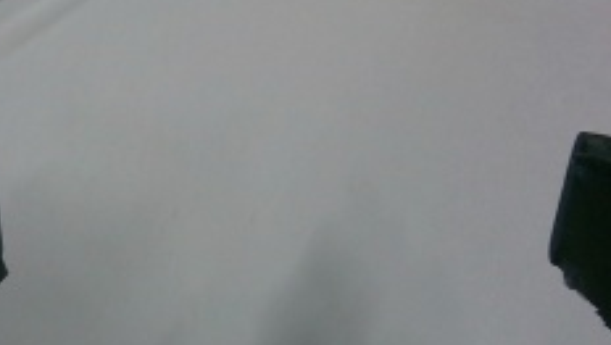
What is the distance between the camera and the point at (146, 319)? 149 mm
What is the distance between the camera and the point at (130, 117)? 185 mm
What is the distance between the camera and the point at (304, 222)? 182 mm
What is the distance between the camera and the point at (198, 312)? 155 mm
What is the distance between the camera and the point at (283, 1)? 244 mm
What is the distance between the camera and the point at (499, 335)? 180 mm
